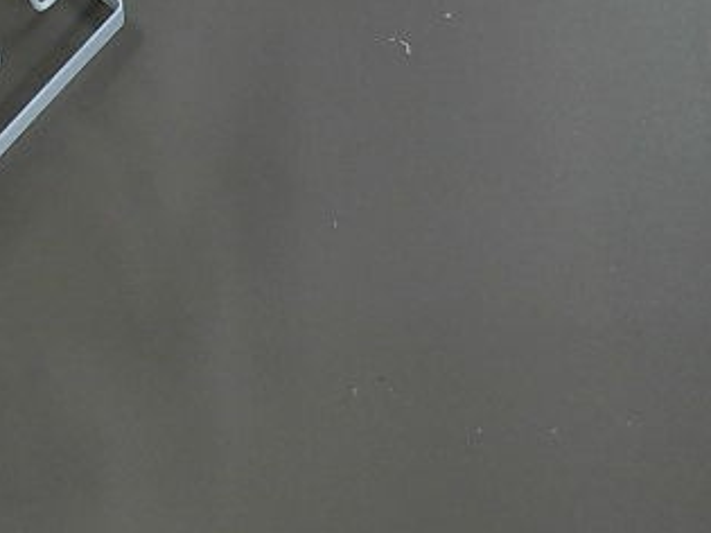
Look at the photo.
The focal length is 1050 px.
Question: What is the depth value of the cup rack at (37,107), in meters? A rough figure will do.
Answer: around 0.45 meters

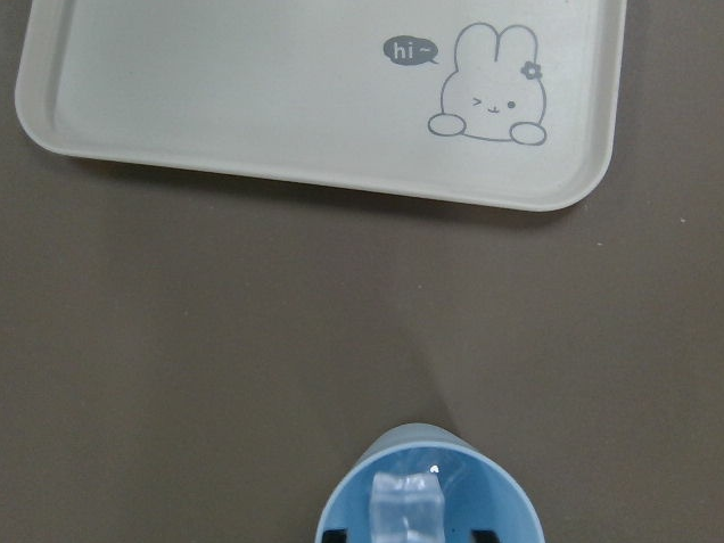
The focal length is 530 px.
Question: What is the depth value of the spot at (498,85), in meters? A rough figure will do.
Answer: around 0.27 meters

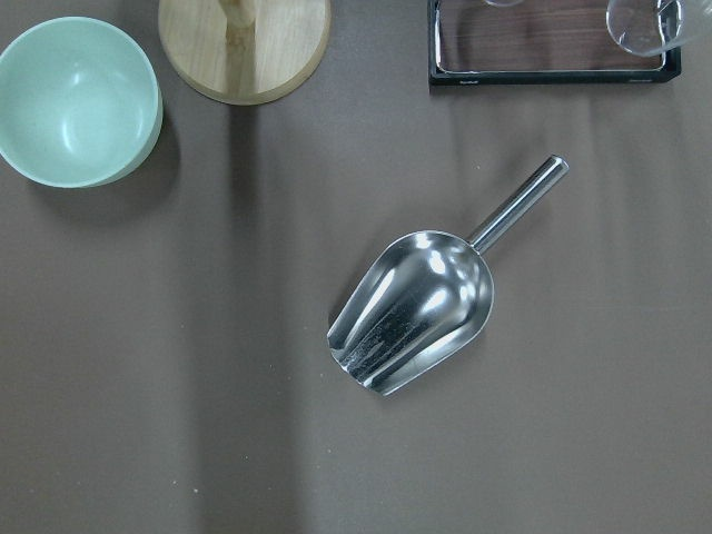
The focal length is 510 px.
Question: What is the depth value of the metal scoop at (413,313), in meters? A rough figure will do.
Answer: around 0.42 meters

